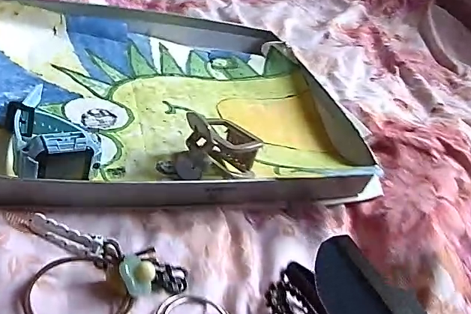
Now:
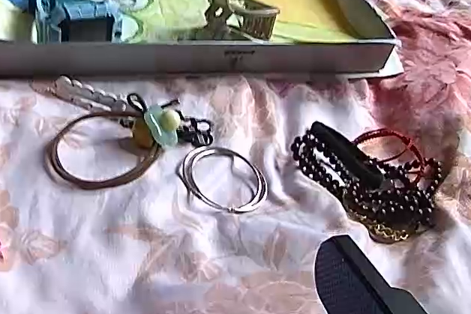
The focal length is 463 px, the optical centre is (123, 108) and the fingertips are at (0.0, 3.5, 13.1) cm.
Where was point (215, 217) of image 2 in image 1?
out of view
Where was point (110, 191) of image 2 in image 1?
out of view
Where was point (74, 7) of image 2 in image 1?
[53, 138]
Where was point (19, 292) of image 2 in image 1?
out of view
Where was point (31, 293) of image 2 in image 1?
out of view
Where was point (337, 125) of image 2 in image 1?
[312, 264]
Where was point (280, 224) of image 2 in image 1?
out of view
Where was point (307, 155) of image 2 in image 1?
[280, 301]
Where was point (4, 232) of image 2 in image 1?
out of view
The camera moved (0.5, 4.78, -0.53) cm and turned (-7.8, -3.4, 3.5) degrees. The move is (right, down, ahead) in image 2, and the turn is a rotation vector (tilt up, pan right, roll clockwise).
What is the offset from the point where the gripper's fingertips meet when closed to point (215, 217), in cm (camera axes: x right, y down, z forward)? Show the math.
Same point in image 1: out of view, so can't triangulate
Depth by eye ≈ 22.4 cm
Right of the camera ≈ 4.6 cm
Down from the camera ≈ 5.5 cm
From the fingertips = (right, down, depth) - fingertips = (4.6, 5.5, 22.4) - (0.0, 3.5, 13.1) = (4.6, 2.0, 9.3) cm
If I closed now, would that point be between the fingertips? no
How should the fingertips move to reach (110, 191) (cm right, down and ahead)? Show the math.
Same point in image 1: out of view, so can't triangulate
Depth by eye ≈ 23.1 cm
Right of the camera = (x - centre x) × depth / focal length = (110 - 123) × 23.1 / 463 = -0.6 cm
Down from the camera = (y - centre y) × depth / focal length = (191 - 108) × 23.1 / 463 = 4.1 cm
From the fingertips = (right, down, depth) - fingertips = (-0.6, 4.1, 23.1) - (0.0, 3.5, 13.1) = (-0.6, 0.6, 10.0) cm
If I closed now, would that point be between the fingertips? no
